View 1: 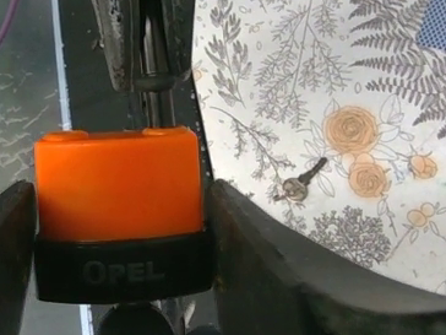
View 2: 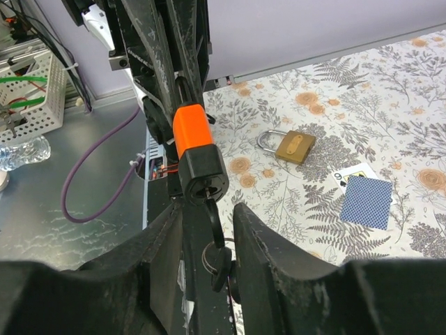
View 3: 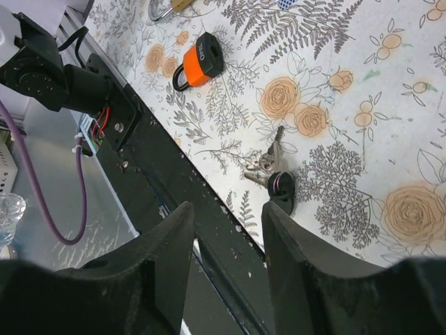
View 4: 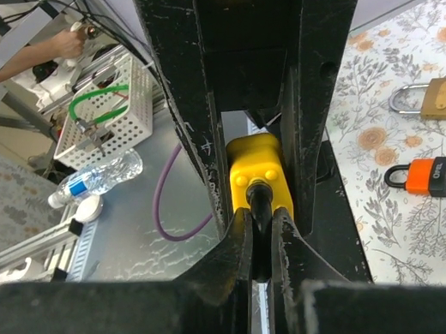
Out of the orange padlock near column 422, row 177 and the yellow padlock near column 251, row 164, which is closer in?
yellow padlock
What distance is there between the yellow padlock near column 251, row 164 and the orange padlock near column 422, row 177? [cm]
30.4
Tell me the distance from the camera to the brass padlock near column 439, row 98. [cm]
43.7
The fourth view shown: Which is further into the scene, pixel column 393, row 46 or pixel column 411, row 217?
pixel column 393, row 46
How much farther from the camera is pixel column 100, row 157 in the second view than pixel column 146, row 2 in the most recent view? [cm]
52.7
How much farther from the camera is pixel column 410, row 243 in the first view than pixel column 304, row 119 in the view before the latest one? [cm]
15.7
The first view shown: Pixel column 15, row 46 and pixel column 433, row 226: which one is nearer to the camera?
pixel column 433, row 226
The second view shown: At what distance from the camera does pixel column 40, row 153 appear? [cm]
66.8
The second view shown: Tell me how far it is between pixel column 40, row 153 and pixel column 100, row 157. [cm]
15.0
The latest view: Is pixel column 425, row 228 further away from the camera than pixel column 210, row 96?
Yes
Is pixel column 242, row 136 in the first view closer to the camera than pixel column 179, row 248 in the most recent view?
Yes
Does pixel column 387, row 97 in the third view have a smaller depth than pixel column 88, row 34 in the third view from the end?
Yes
